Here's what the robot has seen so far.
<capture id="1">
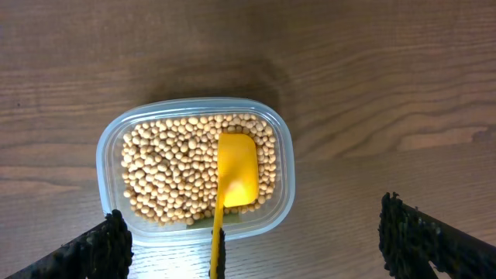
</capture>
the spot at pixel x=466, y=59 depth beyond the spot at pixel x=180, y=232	91 millimeters.
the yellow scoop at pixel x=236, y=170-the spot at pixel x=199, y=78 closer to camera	The yellow scoop at pixel x=236, y=170.
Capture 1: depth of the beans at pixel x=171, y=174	217 millimeters.
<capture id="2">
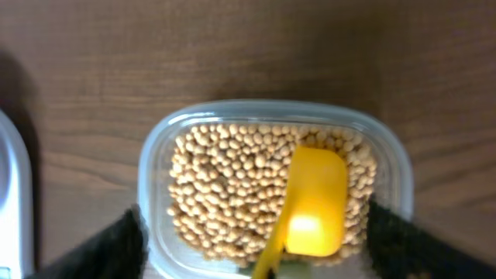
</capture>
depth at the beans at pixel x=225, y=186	165 millimeters.
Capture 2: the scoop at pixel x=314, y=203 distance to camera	143 millimeters.
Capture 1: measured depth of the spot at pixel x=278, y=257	300 millimeters.
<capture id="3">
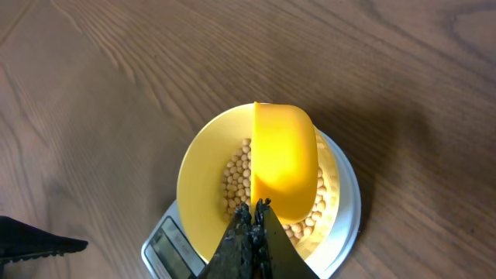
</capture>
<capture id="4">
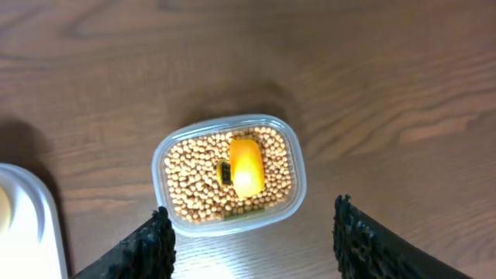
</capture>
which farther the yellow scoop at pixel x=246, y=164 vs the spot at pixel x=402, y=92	The spot at pixel x=402, y=92.
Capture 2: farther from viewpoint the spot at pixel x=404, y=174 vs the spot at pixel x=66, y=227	The spot at pixel x=66, y=227.
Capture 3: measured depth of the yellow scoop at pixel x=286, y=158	113 millimeters.
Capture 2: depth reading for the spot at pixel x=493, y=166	195 millimeters.
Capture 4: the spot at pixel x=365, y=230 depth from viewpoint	73 millimeters.
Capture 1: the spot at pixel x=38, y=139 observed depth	260 millimeters.
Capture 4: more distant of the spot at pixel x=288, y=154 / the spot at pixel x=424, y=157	The spot at pixel x=424, y=157.
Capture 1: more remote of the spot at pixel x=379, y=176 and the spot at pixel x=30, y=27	The spot at pixel x=379, y=176.
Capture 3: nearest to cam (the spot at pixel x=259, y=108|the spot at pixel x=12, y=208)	The spot at pixel x=259, y=108.
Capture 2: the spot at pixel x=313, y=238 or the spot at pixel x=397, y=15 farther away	The spot at pixel x=397, y=15.
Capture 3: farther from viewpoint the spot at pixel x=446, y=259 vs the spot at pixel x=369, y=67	The spot at pixel x=369, y=67.
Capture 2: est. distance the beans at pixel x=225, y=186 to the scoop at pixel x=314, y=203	58 millimeters.
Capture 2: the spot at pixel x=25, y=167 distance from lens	238 millimeters.
